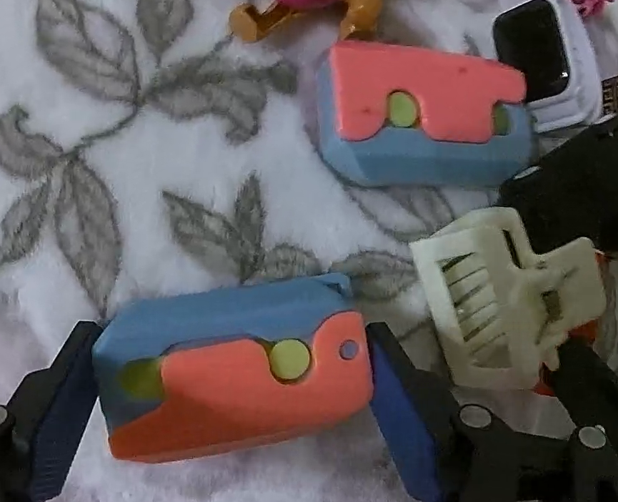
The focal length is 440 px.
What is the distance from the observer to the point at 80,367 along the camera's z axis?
90 millimetres

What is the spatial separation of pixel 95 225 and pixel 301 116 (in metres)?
0.069

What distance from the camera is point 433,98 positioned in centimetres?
11.8

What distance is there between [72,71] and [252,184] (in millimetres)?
67

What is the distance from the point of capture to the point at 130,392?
0.317ft

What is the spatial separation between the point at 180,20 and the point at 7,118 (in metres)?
0.063

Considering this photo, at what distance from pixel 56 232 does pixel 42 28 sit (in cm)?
6.9

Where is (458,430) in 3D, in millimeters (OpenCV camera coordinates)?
(30, 35, 78)

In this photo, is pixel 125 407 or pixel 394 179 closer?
pixel 125 407

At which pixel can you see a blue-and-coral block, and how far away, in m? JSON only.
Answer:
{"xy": [237, 376], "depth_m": 0.101}

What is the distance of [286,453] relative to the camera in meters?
0.125

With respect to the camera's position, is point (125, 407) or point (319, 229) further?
point (319, 229)

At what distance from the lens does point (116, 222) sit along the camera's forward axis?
0.115 meters

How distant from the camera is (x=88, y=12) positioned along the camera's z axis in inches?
4.45

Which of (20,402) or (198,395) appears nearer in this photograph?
(20,402)

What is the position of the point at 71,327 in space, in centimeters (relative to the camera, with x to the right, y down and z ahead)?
(-6.6, 2.3, 11.0)

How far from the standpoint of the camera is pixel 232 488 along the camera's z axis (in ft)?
0.395

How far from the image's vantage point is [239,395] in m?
0.101
